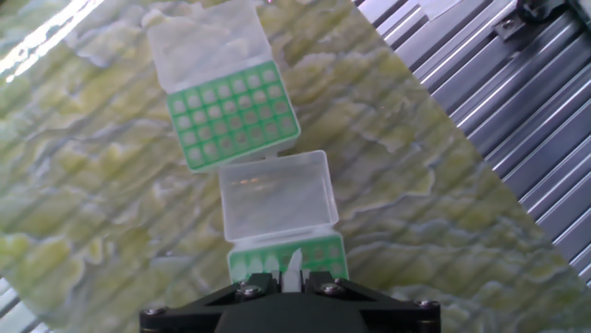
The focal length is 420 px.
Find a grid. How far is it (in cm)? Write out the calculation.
Position in the image: (233, 116)
Opposite edges: (177, 134), (287, 98)
Apparent size = sqrt((287 - 177)**2 + (134 - 98)**2) = 116 px
Real size ~ 12.1 cm
Depth = focal length * real size / apparent size = 420 * 12.1 / 116 = 43.8 cm
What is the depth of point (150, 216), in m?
0.570
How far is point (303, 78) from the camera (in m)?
0.577
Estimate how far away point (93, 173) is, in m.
0.565
